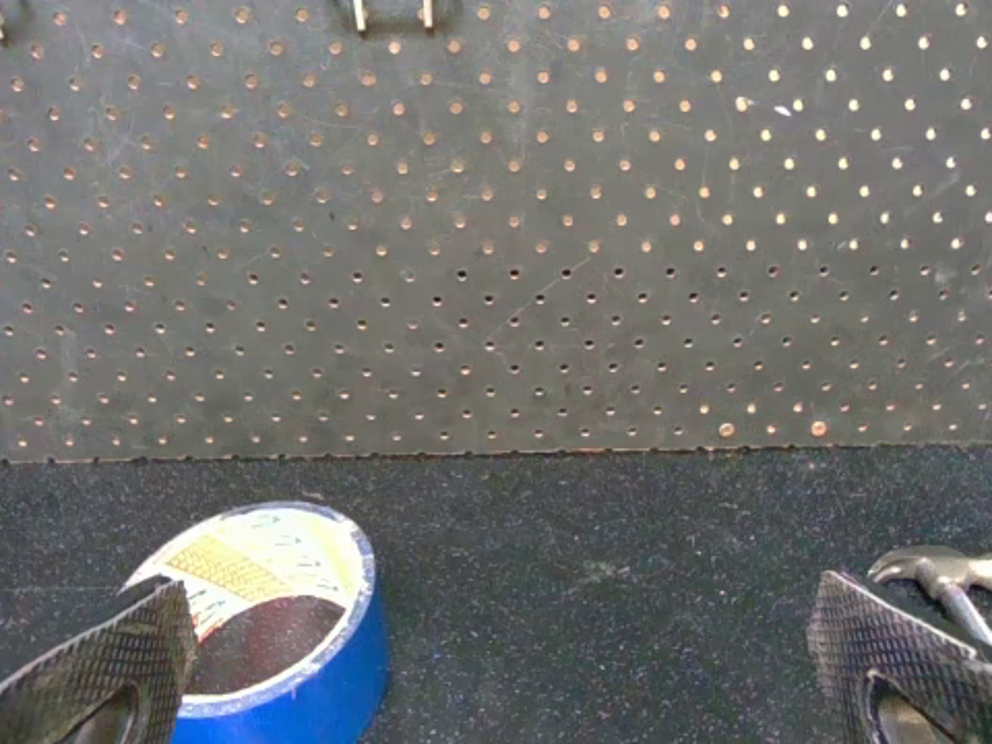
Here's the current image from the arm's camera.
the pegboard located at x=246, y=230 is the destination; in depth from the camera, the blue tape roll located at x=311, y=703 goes farther
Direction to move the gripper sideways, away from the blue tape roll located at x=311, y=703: right.
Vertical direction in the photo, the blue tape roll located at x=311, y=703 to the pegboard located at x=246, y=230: up.
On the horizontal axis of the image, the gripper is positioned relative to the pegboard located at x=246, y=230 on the right.
